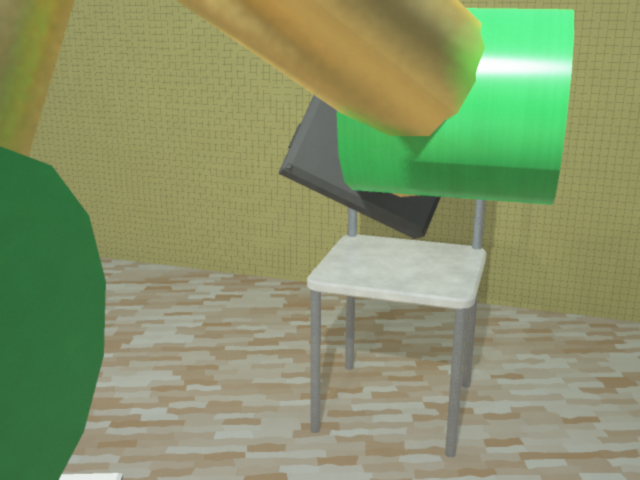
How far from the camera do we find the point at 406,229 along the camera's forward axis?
0.47 metres

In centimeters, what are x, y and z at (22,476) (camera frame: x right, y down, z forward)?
(-6.3, 5.0, 15.4)

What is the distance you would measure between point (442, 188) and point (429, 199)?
0.15m

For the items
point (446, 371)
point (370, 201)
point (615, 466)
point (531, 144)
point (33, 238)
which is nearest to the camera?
point (33, 238)

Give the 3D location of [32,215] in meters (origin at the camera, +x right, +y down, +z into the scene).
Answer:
(-0.059, -0.005, 0.150)

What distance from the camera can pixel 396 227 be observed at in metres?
0.47

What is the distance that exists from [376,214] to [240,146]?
2609 mm

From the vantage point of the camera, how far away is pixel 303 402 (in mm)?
2216

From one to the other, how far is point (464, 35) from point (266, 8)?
0.277 feet

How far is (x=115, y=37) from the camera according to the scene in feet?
9.95

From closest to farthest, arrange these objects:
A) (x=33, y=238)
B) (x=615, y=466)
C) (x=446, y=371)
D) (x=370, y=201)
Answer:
(x=33, y=238) → (x=370, y=201) → (x=615, y=466) → (x=446, y=371)

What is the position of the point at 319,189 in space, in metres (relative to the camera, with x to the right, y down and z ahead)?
(0.000, -0.032, 0.462)

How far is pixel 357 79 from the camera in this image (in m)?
0.27

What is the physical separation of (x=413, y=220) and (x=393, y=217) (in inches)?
0.50

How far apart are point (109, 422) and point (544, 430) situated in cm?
124.1

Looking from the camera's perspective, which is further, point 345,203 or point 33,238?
point 345,203

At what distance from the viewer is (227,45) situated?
114.22 inches

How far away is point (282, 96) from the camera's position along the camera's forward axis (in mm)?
2900

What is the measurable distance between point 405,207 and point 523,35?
18.6 centimetres

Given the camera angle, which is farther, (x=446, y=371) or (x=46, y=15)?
(x=446, y=371)

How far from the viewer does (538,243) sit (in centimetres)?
278.4

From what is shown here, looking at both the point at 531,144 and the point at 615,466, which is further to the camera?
the point at 615,466

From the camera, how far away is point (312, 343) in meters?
1.98
